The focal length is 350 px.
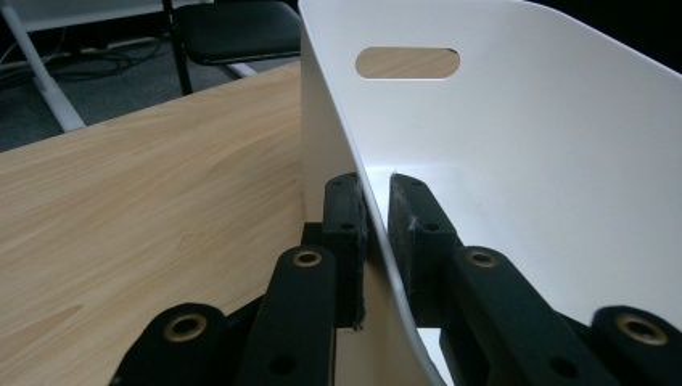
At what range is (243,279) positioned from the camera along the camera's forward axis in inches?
9.27

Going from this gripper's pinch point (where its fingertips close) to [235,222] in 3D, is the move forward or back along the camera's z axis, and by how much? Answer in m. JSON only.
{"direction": "forward", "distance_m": 0.157}

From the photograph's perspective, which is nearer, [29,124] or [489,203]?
[489,203]

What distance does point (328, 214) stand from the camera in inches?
3.41

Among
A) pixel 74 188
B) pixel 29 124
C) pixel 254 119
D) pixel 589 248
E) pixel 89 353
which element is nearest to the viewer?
pixel 89 353

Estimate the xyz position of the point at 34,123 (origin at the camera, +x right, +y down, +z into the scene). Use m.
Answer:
(-1.157, -0.268, 1.309)

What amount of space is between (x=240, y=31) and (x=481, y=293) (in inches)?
42.57

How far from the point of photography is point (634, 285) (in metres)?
0.210

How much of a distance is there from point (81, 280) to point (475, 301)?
0.255m

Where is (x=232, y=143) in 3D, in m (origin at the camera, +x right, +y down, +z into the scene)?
(-0.106, -0.049, 0.340)

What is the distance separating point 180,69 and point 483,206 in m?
0.969

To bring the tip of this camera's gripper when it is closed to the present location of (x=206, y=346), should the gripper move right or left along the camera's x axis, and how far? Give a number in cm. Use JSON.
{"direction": "left", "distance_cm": 3.1}

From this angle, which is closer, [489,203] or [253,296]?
[253,296]

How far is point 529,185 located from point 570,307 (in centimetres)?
9.4

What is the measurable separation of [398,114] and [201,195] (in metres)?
0.178

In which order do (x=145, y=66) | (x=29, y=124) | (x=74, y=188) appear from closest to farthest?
(x=74, y=188) < (x=29, y=124) < (x=145, y=66)

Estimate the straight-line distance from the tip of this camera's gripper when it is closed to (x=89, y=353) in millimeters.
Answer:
190

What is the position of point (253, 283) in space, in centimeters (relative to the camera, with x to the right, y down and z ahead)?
(-5.9, 6.0, 23.3)

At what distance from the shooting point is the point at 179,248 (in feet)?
0.817

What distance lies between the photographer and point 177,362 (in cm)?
5.3

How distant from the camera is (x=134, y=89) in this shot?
5.049ft

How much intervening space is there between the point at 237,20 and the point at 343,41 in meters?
0.927

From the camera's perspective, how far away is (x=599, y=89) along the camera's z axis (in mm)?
231

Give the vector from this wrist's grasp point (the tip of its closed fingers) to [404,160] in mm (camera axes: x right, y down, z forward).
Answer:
(49, -39, 208)

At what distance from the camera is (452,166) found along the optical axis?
0.328 m

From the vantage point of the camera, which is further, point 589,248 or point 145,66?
point 145,66

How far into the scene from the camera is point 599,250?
9.06 inches
